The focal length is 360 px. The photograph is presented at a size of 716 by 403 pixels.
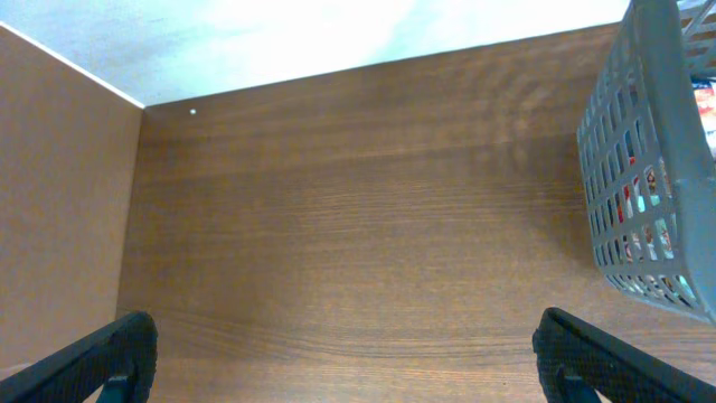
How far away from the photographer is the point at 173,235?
0.585 metres

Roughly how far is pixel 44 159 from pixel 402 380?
0.573 m

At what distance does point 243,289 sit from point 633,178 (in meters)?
0.479

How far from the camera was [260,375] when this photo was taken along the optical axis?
1.618ft

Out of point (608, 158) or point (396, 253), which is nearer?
point (608, 158)

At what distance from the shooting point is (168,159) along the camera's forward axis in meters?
0.626

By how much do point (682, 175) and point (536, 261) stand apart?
0.275 meters

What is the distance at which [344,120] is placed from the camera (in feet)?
1.810

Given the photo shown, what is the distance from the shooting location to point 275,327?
1.652 ft

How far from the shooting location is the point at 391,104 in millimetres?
537

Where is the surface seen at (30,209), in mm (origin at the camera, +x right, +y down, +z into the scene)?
(-444, 10, 486)

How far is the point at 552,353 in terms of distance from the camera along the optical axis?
3.41 inches

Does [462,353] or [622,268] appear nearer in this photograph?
[622,268]

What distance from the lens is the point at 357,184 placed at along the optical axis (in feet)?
1.711

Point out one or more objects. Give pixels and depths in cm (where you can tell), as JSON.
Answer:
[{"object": "basket wall", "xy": [642, 178]}, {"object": "pale wall", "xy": [280, 33], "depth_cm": 48.7}]

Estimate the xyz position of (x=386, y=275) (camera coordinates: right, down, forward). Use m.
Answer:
(0.036, 0.096, 0.479)

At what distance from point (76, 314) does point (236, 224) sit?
266mm
